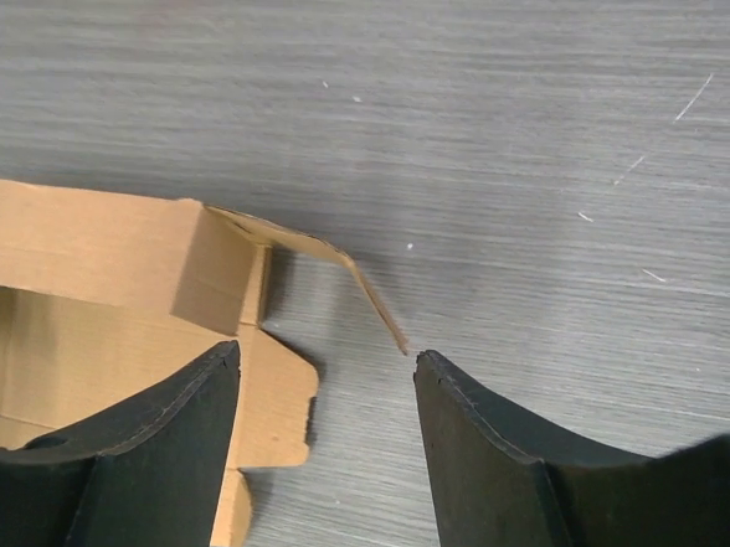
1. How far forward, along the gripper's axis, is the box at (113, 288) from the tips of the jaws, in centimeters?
4.5
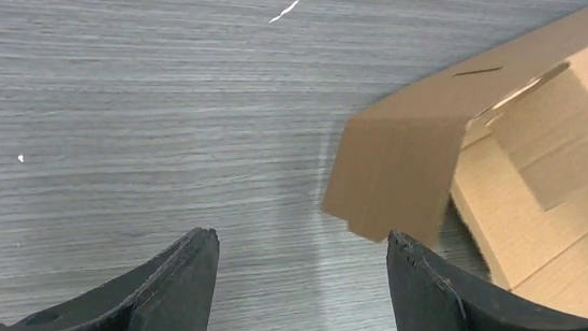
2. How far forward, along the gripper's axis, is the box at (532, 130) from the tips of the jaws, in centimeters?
5.6
